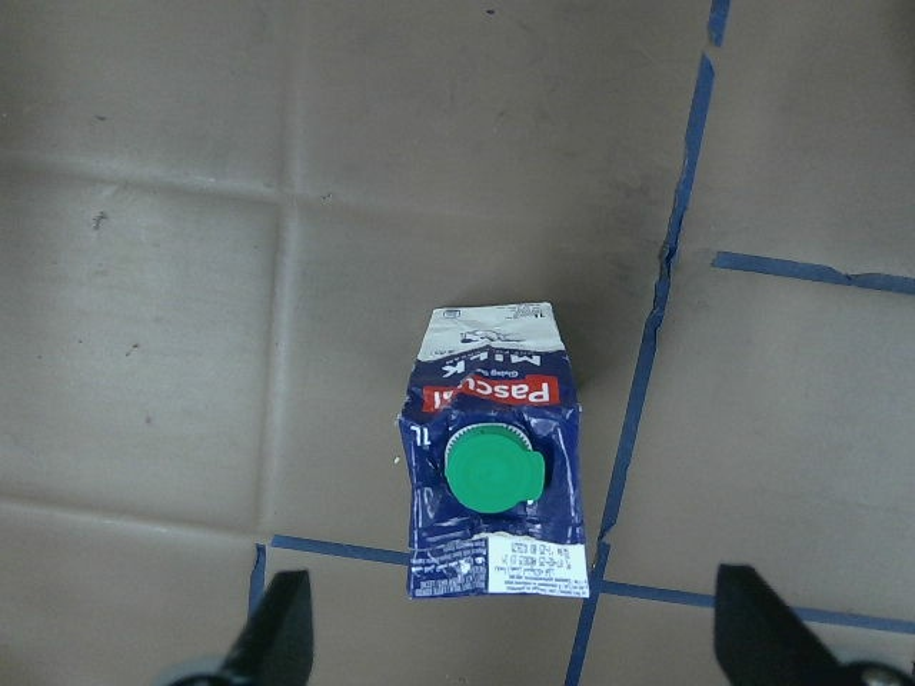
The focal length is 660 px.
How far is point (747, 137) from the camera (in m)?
0.39
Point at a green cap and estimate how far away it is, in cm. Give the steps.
Location: (493, 470)
Endpoints: (446, 468), (543, 468)
Span in the image = 543 - 446 = 97 px
True span ≈ 3.5 cm
Distance from the camera = focal length · true span / span in the image = 660 · 3.5 / 97 = 23.8 cm
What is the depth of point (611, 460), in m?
0.45
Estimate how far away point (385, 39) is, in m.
0.39
